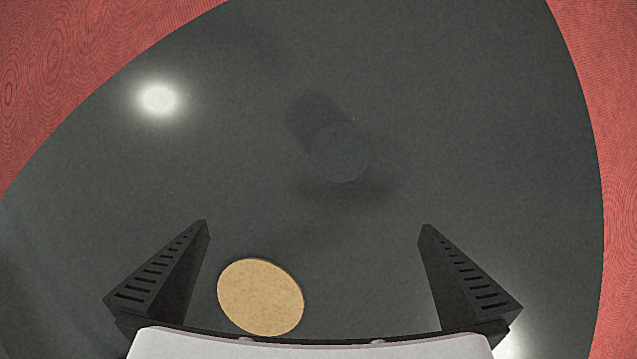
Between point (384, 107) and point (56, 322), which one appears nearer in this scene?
point (384, 107)

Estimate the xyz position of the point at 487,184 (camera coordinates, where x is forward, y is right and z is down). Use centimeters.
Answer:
(21.7, 15.2, 0.5)

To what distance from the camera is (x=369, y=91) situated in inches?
8.68

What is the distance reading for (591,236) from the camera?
205mm

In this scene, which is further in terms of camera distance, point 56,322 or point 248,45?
point 56,322

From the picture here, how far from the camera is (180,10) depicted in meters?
0.866

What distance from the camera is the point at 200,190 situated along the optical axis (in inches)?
9.69

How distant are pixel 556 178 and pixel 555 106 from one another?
73mm

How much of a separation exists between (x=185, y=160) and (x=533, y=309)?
0.409 meters

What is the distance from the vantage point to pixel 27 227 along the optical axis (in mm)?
301

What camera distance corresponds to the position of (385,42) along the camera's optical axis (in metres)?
0.214

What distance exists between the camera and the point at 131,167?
253mm

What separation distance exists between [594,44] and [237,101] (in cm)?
148.4

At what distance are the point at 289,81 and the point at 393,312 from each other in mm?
234

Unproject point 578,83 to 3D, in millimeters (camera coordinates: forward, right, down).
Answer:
(191, 282, -104)

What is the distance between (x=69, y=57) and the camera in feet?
3.130

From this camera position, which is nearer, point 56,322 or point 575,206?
point 575,206
